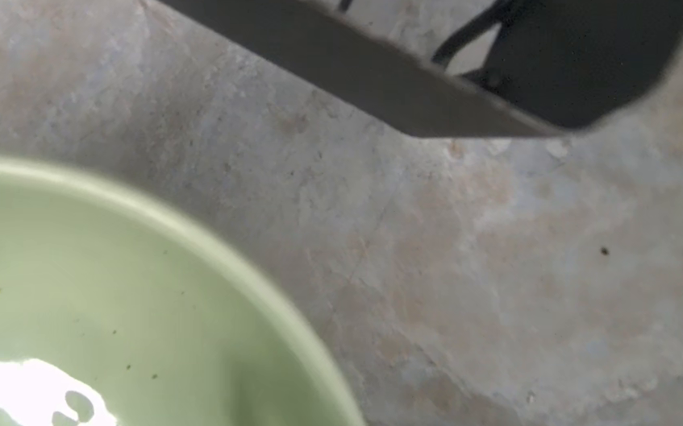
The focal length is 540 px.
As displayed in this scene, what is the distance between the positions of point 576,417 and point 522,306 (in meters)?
0.04

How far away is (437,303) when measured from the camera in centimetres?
15.1

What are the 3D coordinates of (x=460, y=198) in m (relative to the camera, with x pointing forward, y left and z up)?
(0.149, -0.030, 0.004)

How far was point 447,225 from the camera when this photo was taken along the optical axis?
149 mm

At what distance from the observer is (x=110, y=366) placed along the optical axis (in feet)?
0.39

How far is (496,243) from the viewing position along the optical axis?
0.15 meters

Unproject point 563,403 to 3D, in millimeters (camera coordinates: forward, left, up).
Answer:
(164, -60, -49)

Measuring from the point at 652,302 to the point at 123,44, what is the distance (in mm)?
157

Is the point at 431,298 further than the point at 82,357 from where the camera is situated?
Yes

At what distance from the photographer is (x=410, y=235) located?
0.15 m

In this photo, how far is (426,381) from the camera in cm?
15.3

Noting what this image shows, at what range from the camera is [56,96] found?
0.12 metres

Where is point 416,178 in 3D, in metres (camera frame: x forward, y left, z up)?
(0.145, -0.018, 0.009)

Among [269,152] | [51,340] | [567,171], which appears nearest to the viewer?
[51,340]

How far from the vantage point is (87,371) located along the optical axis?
4.63 inches

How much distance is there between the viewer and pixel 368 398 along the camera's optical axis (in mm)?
150

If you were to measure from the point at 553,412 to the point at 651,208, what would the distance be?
0.06 metres

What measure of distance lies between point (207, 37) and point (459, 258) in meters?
0.09

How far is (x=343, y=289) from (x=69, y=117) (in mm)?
79

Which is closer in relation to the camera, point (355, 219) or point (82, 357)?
point (82, 357)

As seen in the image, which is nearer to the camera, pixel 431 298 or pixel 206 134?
pixel 206 134

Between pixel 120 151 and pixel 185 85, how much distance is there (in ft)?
0.07

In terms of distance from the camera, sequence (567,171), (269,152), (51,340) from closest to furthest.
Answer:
1. (51,340)
2. (269,152)
3. (567,171)
